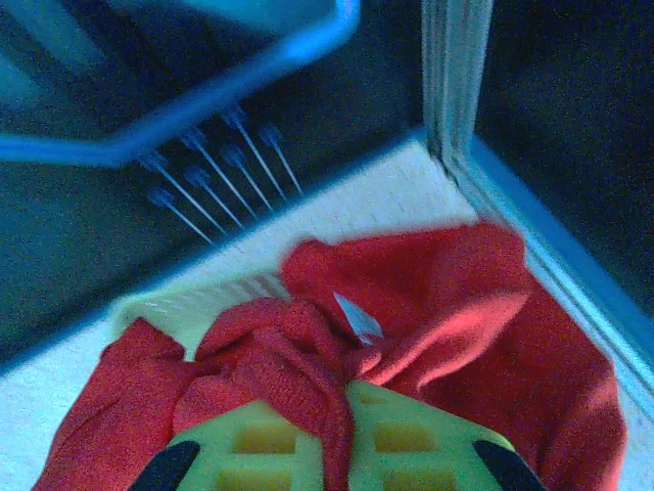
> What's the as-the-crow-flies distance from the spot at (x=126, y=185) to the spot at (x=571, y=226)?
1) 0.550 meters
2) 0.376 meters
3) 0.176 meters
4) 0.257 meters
2
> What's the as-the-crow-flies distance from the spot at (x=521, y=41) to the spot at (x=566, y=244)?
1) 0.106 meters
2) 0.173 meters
2
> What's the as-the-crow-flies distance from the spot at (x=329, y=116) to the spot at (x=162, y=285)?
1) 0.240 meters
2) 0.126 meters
1
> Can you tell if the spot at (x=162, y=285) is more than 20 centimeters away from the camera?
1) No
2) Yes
2
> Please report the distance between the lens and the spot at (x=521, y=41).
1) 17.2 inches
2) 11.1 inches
2
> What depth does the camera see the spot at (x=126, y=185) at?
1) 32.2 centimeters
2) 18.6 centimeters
1
